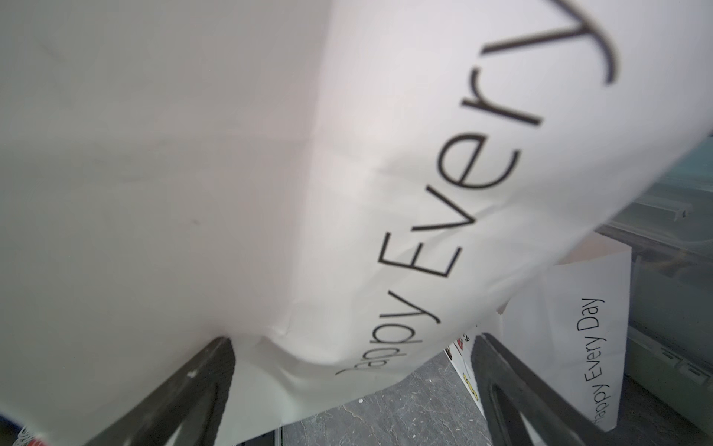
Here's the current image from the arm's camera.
Checking: how far is the point at (345, 426) from my camera right now?
=> 44 centimetres.
In the actual world, the point at (195, 399) is how far from the point at (345, 426)?
=> 47 centimetres.
Guess how far the point at (501, 323) is from the lens.
=> 23 centimetres.
Give the depth of the point at (506, 354) relative to the camera.
=> 8 centimetres.
If I'm looking through this camera, how far away is the point at (623, 413)?
=> 34 centimetres.
